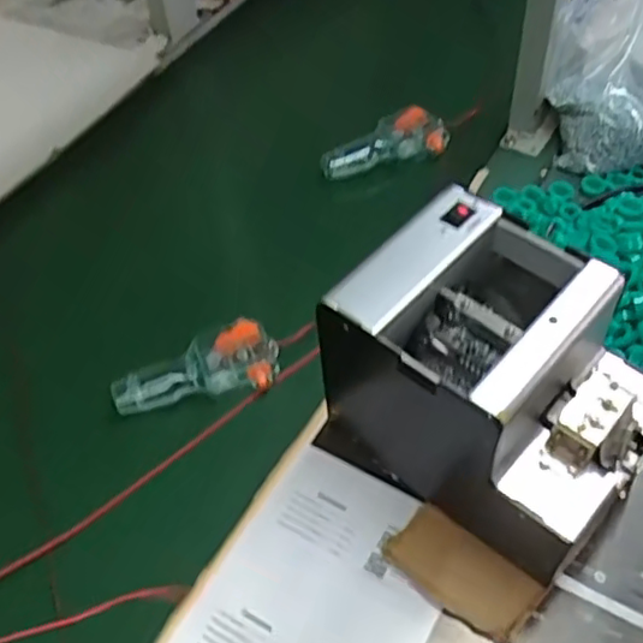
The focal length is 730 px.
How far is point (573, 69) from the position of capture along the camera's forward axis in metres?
0.692

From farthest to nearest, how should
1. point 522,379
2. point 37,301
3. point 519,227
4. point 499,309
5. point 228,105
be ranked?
point 37,301 > point 228,105 > point 499,309 > point 519,227 > point 522,379

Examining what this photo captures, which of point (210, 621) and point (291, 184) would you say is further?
point (291, 184)

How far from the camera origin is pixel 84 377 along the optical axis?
119.3 centimetres

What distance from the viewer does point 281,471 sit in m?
0.507

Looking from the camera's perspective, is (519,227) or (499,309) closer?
(519,227)

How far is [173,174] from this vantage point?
1000mm

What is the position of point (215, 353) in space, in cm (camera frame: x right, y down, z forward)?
(-8.2, 2.6, 57.3)

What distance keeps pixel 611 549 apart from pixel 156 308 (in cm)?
83.4

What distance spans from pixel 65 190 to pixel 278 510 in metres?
0.705

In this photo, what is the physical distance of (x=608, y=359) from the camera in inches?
17.43

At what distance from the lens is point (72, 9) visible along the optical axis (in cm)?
93.0

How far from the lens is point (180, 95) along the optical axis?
903 mm

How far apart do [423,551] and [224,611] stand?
0.431 ft

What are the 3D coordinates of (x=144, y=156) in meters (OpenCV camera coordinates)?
(-0.231, -0.215, 0.986)

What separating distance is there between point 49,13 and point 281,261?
0.425 metres

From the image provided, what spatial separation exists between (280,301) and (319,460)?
0.634 m

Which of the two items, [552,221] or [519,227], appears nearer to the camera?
[519,227]

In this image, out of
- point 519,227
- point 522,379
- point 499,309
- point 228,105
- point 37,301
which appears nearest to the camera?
point 522,379

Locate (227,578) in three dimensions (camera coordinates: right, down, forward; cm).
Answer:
(-5.9, 16.3, 45.6)

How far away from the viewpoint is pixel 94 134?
0.966 meters

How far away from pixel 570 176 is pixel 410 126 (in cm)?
15.7

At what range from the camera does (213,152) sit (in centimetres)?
96.4
